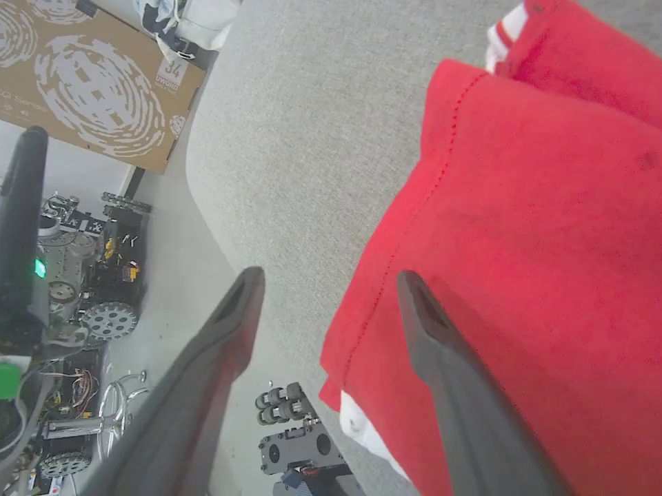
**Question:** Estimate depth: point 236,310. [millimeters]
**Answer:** 85 millimeters

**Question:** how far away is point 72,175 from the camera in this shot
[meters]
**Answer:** 1.53 meters

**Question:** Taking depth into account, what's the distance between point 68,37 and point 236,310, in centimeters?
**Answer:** 178 centimeters

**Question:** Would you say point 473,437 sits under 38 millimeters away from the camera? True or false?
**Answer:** False

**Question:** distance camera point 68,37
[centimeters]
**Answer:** 127 centimeters

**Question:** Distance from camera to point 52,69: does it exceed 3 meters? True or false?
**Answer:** False

